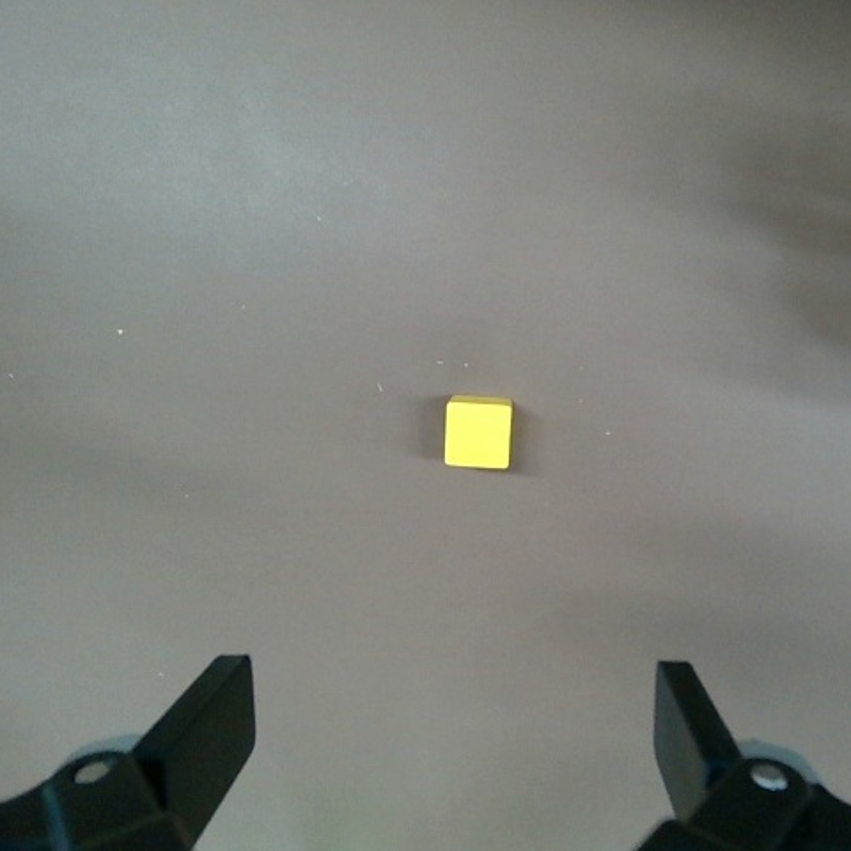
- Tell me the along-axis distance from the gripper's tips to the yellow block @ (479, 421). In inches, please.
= 14.6
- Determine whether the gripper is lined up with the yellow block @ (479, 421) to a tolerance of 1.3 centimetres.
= No.
